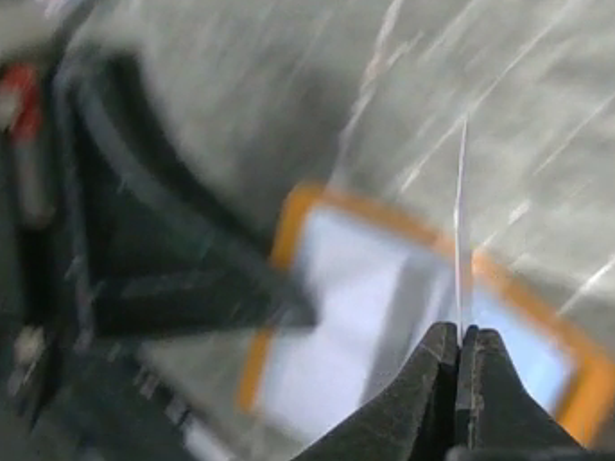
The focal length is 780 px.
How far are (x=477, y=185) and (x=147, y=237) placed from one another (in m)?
0.119

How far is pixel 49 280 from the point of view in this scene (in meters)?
0.293

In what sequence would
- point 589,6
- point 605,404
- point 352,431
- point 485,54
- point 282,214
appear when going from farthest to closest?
1. point 282,214
2. point 485,54
3. point 589,6
4. point 605,404
5. point 352,431

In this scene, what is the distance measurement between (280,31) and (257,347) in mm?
135

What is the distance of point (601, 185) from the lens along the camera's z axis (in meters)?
0.248

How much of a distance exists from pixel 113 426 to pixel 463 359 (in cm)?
35.5

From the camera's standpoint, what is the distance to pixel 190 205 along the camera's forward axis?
294 millimetres

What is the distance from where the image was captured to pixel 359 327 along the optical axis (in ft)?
0.998

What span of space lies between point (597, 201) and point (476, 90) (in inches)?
2.50

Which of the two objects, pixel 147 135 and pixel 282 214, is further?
pixel 282 214

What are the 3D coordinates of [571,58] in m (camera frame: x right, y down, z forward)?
(0.089, -0.059, 0.254)

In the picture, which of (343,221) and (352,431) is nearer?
(352,431)

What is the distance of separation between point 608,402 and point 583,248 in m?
0.053

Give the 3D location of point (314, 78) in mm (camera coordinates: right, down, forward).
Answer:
(4, -64, 337)

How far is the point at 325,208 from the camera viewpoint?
1.039 ft

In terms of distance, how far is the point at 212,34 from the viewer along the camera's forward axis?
38.0cm

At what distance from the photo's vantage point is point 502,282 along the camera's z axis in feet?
0.897

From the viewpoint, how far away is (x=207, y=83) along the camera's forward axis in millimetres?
383

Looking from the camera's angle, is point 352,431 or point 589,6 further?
point 589,6

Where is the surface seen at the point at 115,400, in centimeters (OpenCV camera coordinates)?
(-9.7, 8.9, 44.0)

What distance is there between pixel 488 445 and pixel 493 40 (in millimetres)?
219

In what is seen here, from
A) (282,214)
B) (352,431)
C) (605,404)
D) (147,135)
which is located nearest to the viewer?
(352,431)

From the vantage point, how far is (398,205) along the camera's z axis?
1.011 ft
